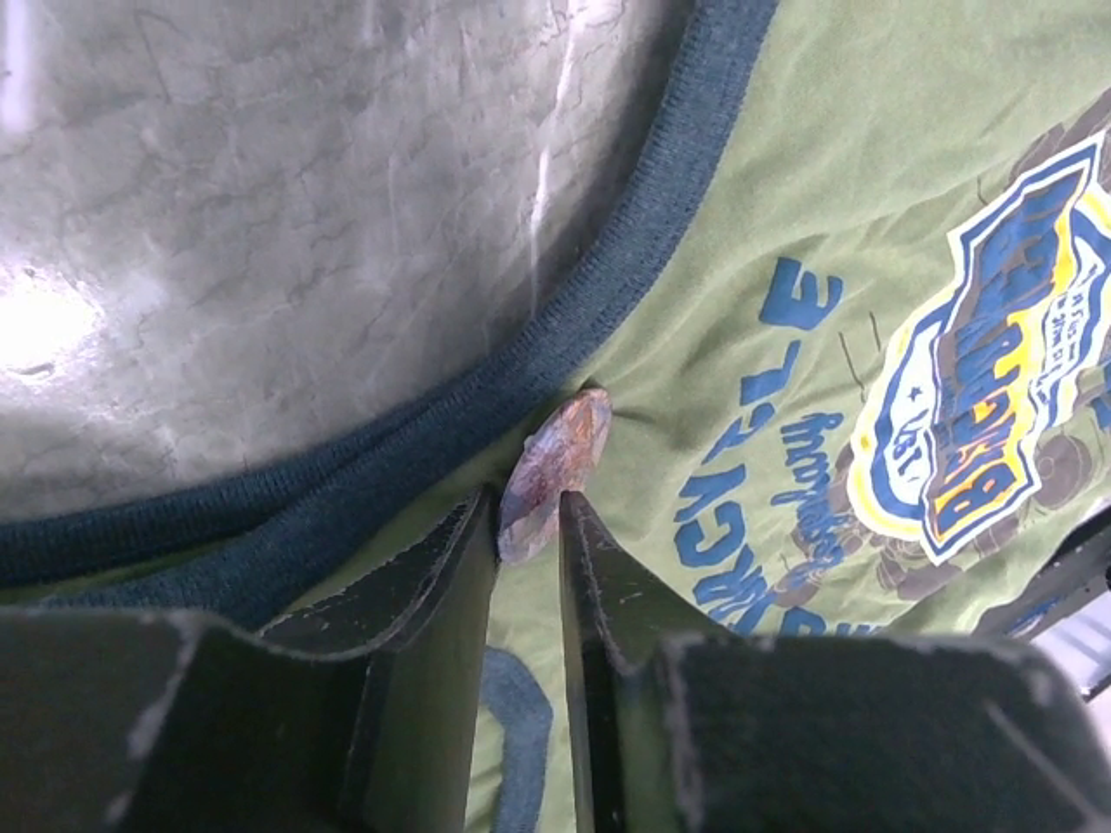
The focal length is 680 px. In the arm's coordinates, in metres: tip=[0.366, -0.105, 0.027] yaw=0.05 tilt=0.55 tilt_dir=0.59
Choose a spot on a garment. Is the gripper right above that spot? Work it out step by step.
Garment: pixel (858, 382)
Spot straight below the gripper: (526, 501)
Gap right in the image ~ 0.116 m
Gap up in the image ~ -0.007 m (as if seen from straight overhead; perspective puts the point's pixel above the landing spot)
Image right, in the arm's axes = (cos(yaw), sin(yaw)) = (cos(0.05), sin(0.05)) = (0.999, 0.050)
Image up, in the arm's axes = (-sin(yaw), cos(yaw)) = (-0.050, 0.999)
Move = gap right * image right + gap up * image up = 0.116 * (0.999, 0.050) + (-0.007) * (-0.050, 0.999) = (0.116, -0.001) m
Goal = tip + move = (0.366, -0.105) + (0.116, -0.001) = (0.482, -0.106) m
Length of the move = sqrt(0.116**2 + (-0.001)**2) = 0.116 m
Lined up (within 0.02 m)? 0.116 >= 0.02, so no
